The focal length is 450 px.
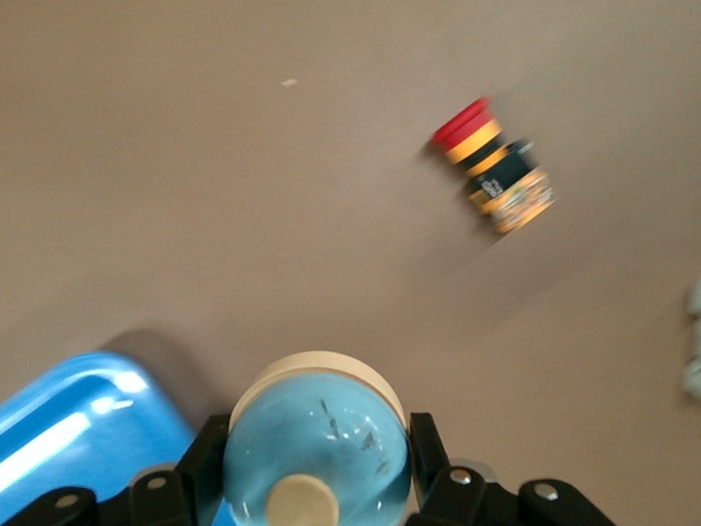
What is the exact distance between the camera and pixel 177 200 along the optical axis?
0.955 feet

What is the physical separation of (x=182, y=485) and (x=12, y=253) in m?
0.262

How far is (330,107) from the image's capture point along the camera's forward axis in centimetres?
29.1

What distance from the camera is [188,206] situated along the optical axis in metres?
0.291

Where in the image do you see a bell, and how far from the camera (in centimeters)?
(314, 447), 12.2 centimeters

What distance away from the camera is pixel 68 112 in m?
0.288

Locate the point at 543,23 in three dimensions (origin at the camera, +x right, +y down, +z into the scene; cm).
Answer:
(12.6, -15.6, 29.1)

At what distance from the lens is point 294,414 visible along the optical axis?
12.6 centimetres

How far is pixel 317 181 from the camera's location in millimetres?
292

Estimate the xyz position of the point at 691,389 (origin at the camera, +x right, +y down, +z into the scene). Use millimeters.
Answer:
(230, 85, 297)

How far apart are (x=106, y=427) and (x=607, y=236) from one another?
0.358 metres

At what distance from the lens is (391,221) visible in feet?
0.963

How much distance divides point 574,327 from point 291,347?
0.190m

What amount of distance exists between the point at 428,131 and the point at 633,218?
14.9cm

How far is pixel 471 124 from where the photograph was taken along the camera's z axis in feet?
0.861
